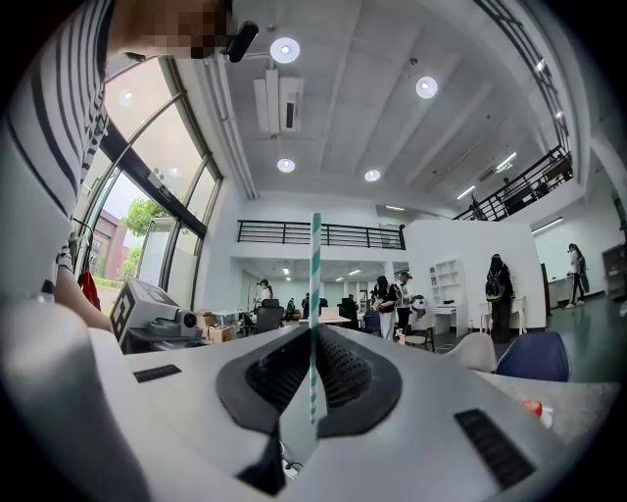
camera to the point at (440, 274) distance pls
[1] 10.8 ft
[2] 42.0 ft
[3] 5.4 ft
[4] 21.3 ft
1
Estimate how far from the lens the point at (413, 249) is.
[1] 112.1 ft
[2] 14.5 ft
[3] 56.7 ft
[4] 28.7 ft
2
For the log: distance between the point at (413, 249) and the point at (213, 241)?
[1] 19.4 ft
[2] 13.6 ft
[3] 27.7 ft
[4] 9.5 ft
1
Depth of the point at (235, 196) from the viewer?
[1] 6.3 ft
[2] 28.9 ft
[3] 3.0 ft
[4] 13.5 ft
4
